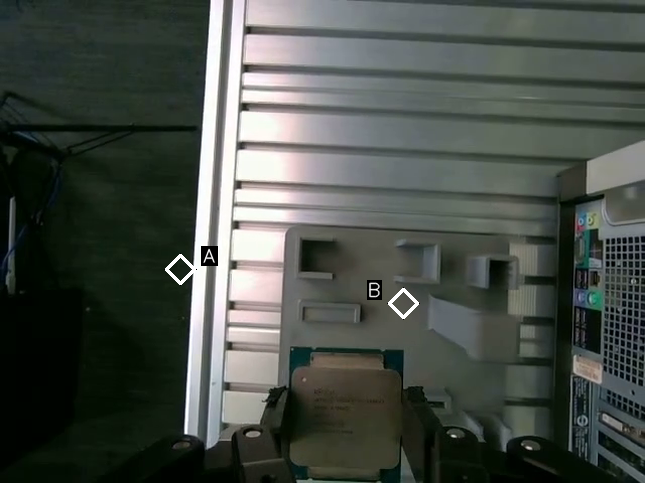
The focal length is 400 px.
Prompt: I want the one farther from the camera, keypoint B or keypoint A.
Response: keypoint A

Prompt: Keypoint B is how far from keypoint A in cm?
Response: 98.4

